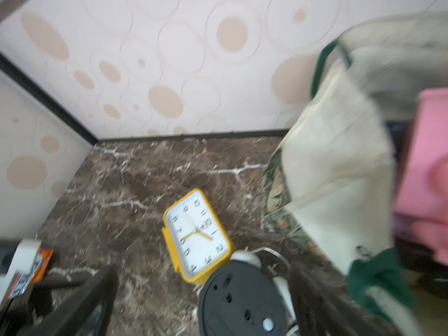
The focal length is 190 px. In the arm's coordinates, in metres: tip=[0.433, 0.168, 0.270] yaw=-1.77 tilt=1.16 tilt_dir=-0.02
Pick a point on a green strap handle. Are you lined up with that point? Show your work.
Green strap handle: pixel (319, 63)
Where the gripper would land, going straight down: (260, 304)
Offset right in the picture ≈ 0.166 m
Offset up in the picture ≈ 0.310 m
Picture right, in the arm's axes = (cos(yaw), sin(yaw)) = (cos(-1.77), sin(-1.77)) = (-0.198, -0.980)
Picture up, in the arm's axes = (-sin(yaw), cos(yaw)) = (0.980, -0.198)
Move = offset right × picture right + offset up × picture up = 0.166 × (-0.198, -0.980) + 0.310 × (0.980, -0.198) = (0.271, -0.224) m
New position = tip + move = (0.433, 0.168) + (0.271, -0.224) = (0.704, -0.056) m
Length of the move = √(0.271² + (-0.224)²) = 0.352 m
Lined up (within 0.02 m)? 0.352 ≥ 0.02, so no
